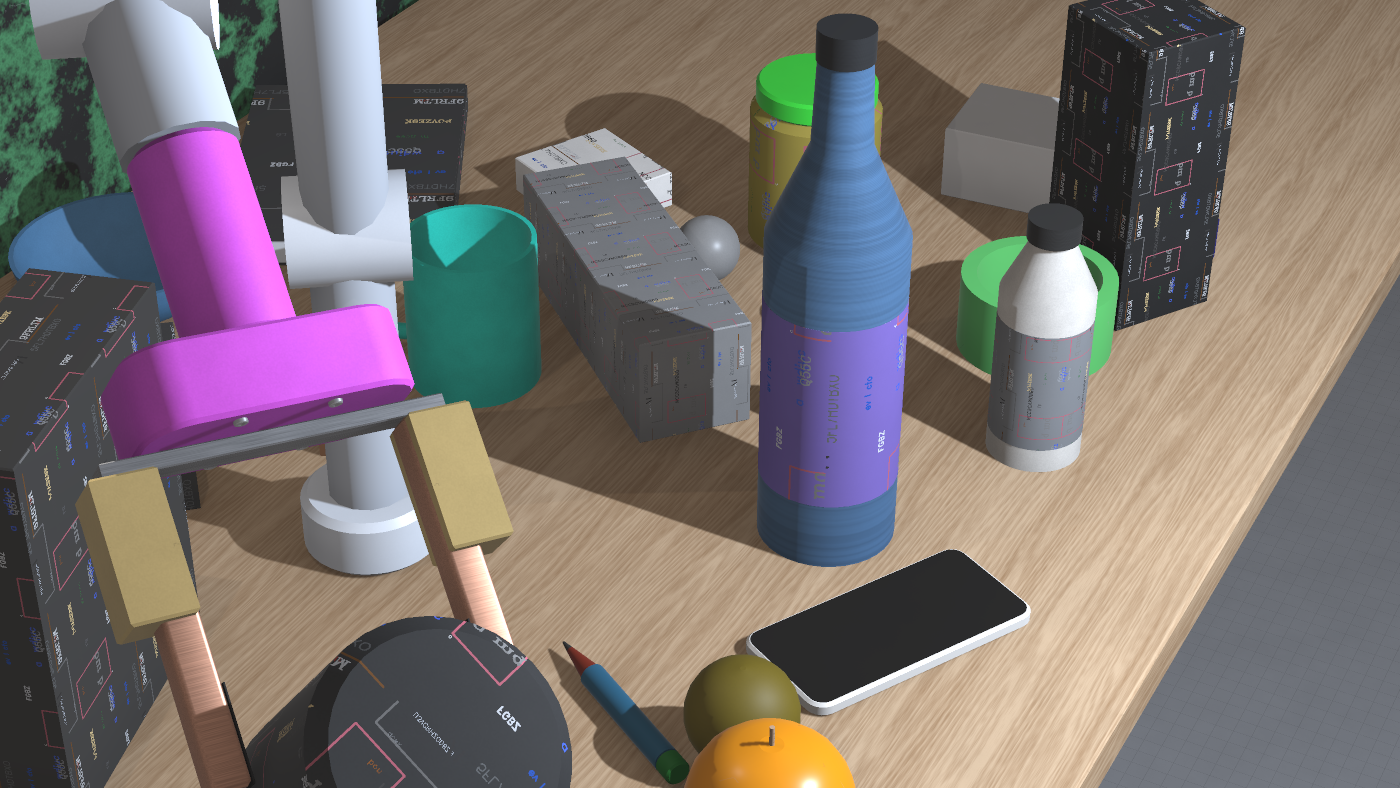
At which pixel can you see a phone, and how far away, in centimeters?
(889,630), 126.7 centimeters

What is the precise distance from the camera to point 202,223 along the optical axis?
83.6cm

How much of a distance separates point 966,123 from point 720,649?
51.7 cm

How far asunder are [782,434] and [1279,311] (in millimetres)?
417

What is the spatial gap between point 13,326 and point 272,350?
14.08 inches

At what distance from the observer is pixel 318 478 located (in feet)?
4.360

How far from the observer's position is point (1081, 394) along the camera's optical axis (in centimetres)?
138.2

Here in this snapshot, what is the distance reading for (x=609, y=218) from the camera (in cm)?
149.9

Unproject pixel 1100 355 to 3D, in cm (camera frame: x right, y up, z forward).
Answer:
(24.2, 2.3, 148.1)

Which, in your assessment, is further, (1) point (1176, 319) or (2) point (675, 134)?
(2) point (675, 134)

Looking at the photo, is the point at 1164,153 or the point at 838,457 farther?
the point at 1164,153

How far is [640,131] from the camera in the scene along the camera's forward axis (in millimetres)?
1738

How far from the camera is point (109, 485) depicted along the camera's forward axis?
0.797 metres

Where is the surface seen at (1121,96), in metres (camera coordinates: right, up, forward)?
(0.249, 0.176, 1.450)

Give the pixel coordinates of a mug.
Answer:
[473, 310]

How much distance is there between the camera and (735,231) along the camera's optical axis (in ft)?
5.323

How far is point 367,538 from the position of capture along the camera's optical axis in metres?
1.297

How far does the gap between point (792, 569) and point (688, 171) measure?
1.467ft
